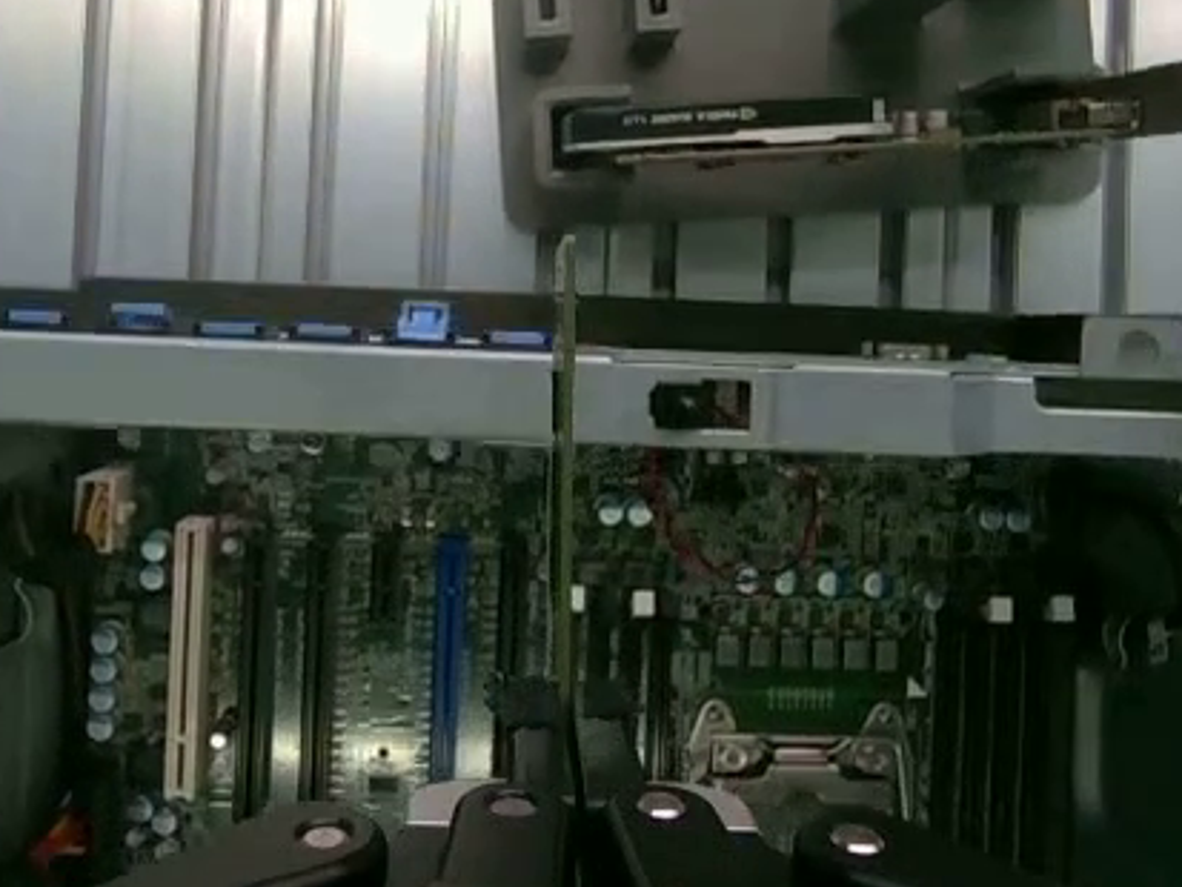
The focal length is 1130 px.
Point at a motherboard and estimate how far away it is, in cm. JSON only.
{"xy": [313, 608], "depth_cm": 36.2}
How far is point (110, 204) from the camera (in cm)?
38.3
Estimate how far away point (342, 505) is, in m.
0.366
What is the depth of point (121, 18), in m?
0.385
